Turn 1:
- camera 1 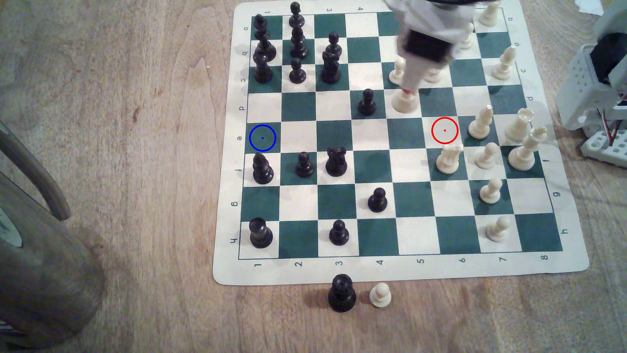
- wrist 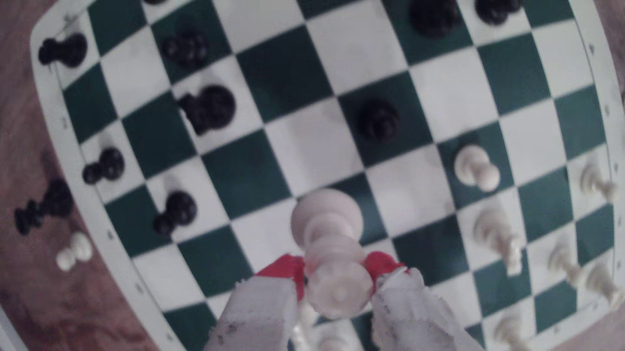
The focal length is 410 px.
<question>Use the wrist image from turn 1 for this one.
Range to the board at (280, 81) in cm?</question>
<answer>Seen from the camera, the board at (280, 81) lies at a depth of 18.8 centimetres.</answer>
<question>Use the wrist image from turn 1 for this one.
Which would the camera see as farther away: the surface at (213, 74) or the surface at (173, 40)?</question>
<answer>Looking at the surface at (213, 74) and the surface at (173, 40), the one further back is the surface at (213, 74).</answer>
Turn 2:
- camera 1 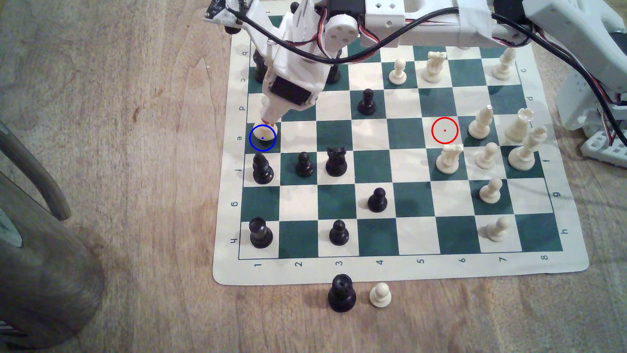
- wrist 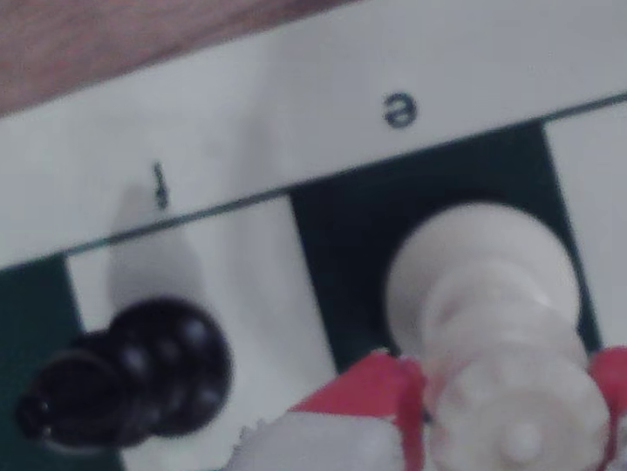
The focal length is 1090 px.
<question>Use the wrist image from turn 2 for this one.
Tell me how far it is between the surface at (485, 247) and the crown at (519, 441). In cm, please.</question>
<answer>The crown at (519, 441) lies at a distance from the surface at (485, 247) of about 3.7 centimetres.</answer>
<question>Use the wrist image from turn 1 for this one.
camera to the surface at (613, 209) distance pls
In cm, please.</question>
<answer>The surface at (613, 209) appears at a camera distance of 20.1 centimetres.</answer>
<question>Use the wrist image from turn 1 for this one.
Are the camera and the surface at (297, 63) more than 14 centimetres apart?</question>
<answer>Yes.</answer>
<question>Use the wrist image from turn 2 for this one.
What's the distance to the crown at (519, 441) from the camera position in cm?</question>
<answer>The distance from the camera to the crown at (519, 441) is 10.4 centimetres.</answer>
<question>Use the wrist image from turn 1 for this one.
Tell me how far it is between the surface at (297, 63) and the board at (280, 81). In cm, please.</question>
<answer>The segment joining the surface at (297, 63) and the board at (280, 81) has a length of 1.2 centimetres.</answer>
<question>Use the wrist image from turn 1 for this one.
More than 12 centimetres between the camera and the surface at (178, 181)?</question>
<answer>Yes.</answer>
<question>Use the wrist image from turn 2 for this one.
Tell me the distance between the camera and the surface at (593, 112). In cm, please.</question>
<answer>The image puts the surface at (593, 112) at a depth of 14.5 centimetres.</answer>
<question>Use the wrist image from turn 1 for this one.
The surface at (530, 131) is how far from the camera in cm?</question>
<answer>Along the camera's viewing axis, the surface at (530, 131) is 19.1 centimetres out.</answer>
